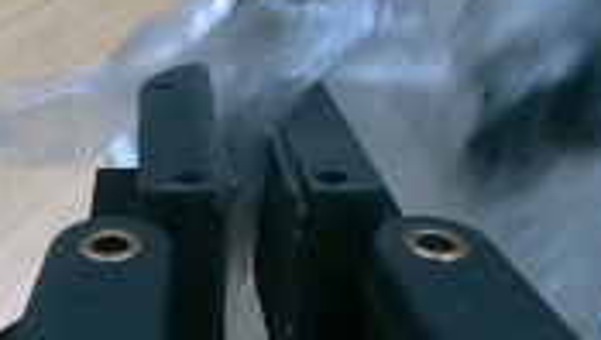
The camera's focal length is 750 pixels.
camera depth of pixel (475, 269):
7 centimeters
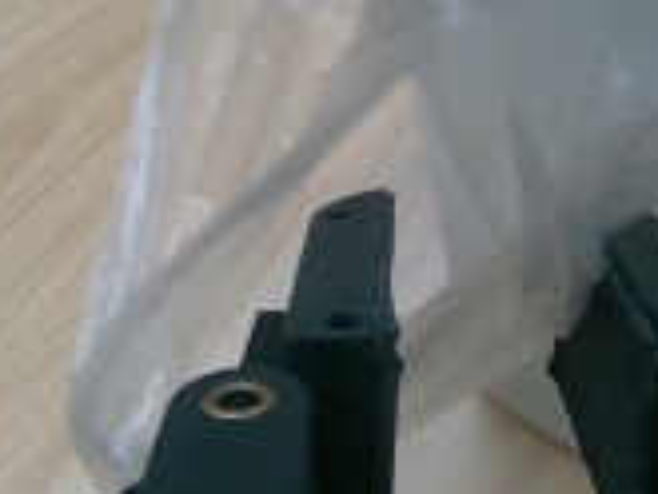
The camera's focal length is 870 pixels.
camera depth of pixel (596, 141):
9 centimeters
